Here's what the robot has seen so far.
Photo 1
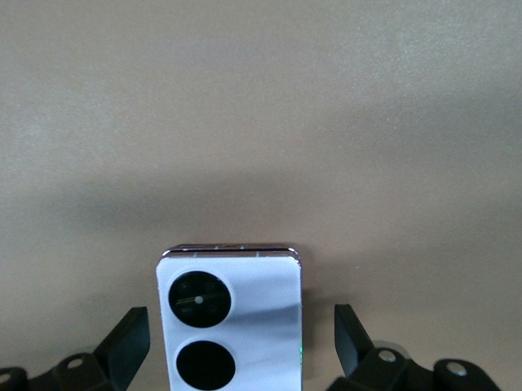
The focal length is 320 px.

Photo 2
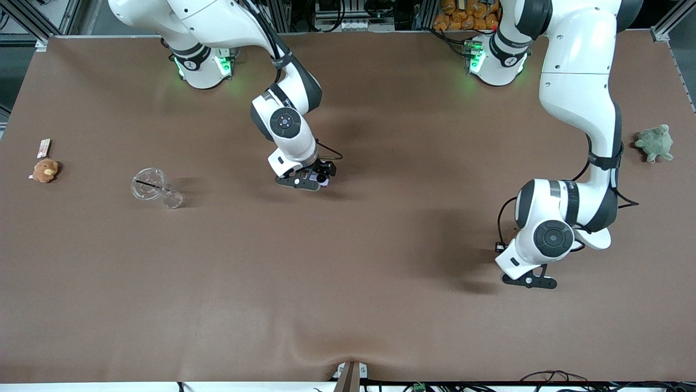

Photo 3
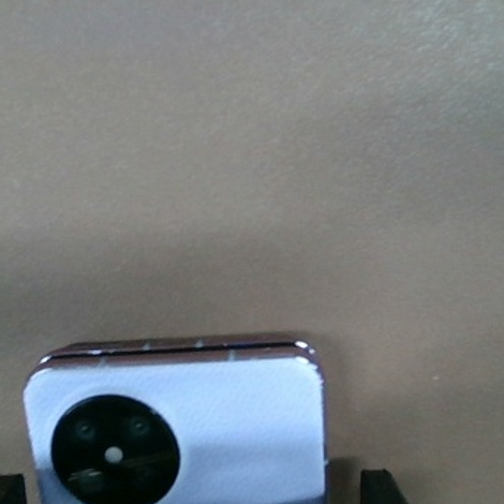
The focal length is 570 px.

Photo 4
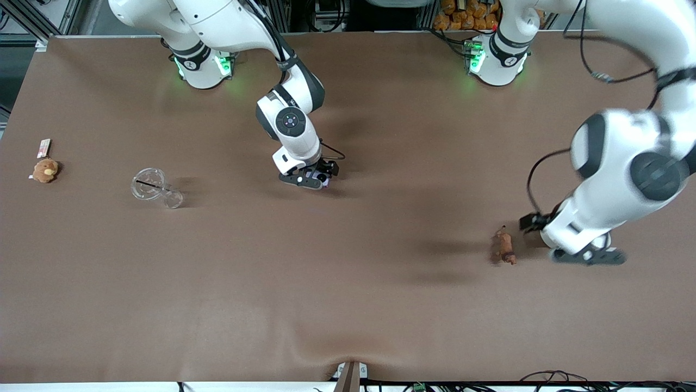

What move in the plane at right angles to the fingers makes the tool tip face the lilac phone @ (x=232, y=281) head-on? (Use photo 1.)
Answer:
left 0.1 inches, up 0.8 inches
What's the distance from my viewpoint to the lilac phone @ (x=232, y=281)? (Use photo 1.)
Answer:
6.0 inches
